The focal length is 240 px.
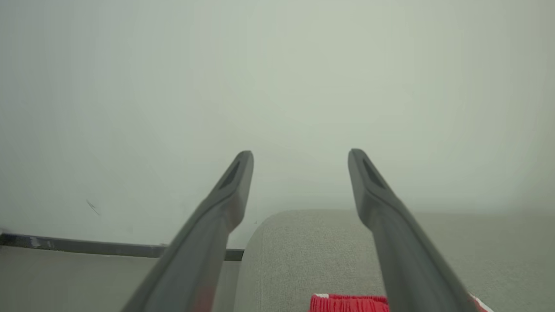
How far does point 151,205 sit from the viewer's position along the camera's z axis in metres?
0.75

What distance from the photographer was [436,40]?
1.817 feet

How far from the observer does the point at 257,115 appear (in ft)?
2.10

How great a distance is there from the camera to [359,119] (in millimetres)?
636

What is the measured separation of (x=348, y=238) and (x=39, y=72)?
32.21 inches

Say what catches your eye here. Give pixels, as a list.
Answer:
- red fabric (348, 310)

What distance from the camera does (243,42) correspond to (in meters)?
0.57

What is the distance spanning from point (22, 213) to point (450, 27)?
131.4cm

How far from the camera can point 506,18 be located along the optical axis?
52.7 centimetres

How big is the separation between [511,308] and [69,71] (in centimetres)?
100.1

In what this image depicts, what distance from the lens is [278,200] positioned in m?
0.75

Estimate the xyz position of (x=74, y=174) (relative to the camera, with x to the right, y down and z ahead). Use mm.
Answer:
(-588, 55, 710)

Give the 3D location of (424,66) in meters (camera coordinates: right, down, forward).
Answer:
(0.360, -0.219, 0.580)

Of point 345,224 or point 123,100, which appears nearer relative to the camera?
point 345,224

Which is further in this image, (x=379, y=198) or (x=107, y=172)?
(x=107, y=172)

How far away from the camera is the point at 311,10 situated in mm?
545

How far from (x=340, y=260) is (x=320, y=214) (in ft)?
0.46

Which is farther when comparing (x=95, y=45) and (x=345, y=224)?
(x=95, y=45)
